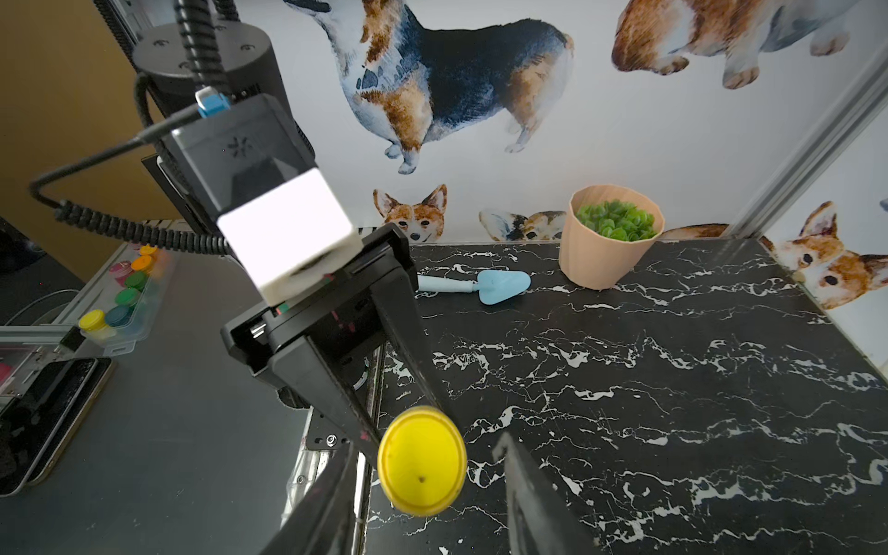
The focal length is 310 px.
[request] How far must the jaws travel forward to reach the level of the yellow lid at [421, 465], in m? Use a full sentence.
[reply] Depth-wise, along the approach, the yellow lid at [421, 465] lies in front of the fingers by 0.010 meters.
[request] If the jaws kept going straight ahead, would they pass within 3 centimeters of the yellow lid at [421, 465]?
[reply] yes
